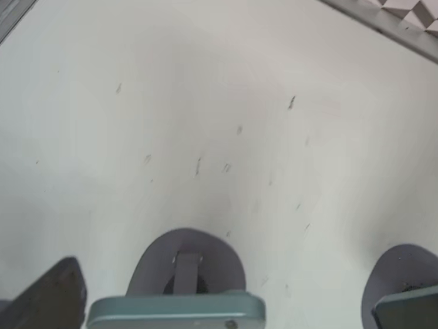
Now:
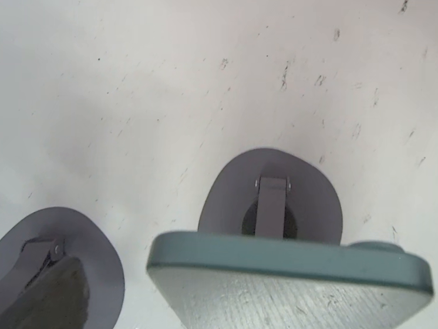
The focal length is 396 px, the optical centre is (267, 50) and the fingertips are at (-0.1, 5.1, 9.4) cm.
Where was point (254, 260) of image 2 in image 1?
[171, 312]
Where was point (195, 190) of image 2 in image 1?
[122, 270]
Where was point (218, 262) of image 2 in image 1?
[144, 315]
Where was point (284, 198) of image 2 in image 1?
[197, 269]
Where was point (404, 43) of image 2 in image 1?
[291, 134]
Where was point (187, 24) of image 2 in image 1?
[116, 127]
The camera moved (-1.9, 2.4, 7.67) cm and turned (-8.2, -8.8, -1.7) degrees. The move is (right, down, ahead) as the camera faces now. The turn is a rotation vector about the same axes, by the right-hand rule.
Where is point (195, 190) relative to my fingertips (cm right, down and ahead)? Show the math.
In image 1: (122, 270)
Lens distortion: small
Corrected for the turn = (122, 270) rotated by (8.2, 8.8, 1.7) degrees = (190, 191)
Parallax in x = 190 - 195 = -5 px, too small to triangulate
Depth ≈ 24.3 cm
Right of the camera ≈ -4.5 cm
Down from the camera ≈ 8.1 cm
Offset = (right, down, depth) - fingertips = (-4.5, 8.1, 24.3) - (-0.1, 5.1, 9.4) = (-4.4, 3.0, 14.9) cm
Between the fingers? no
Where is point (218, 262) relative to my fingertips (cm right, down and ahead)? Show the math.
In image 1: (144, 315)
Lens distortion: small, but non-square pixels can throw off triangulation
Depth ≈ 9.2 cm
Right of the camera ≈ -1.2 cm
Down from the camera ≈ 4.6 cm
Offset = (right, down, depth) - fingertips = (-1.2, 4.6, 9.2) - (-0.1, 5.1, 9.4) = (-1.1, -0.5, -0.2) cm
Between the fingers? yes
